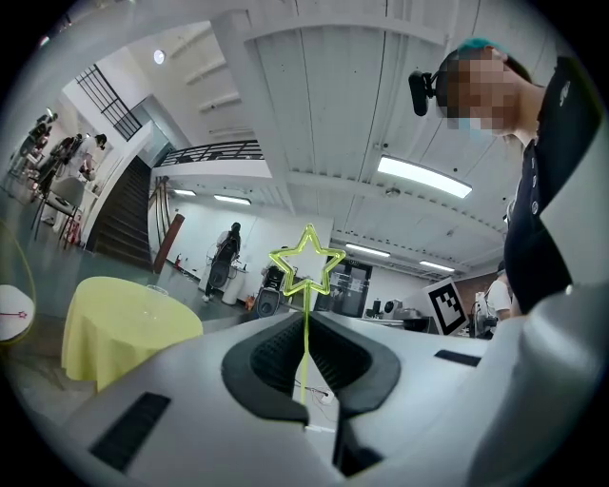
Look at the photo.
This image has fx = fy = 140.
Would the spot at (192, 253) be more than 2 metres from the camera in this shot? (Y/N)
Y.
How far does the spot at (183, 170) lie from the point of view of this shot? No need to be exact. Reply in plain English.
That's 2.9 metres.
Please tell me the depth of the spot at (214, 220) as seen from the camera. No need to be exact. Reply in plain English.
Close to 3.7 metres.
How far away from the viewer does the spot at (186, 325) sit? No need to be exact. Reply in plain English.
I'd estimate 0.5 metres.
Guess how far the spot at (367, 243) is from the lens. No need to be exact. Reply in plain English.
Its depth is about 3.8 metres.
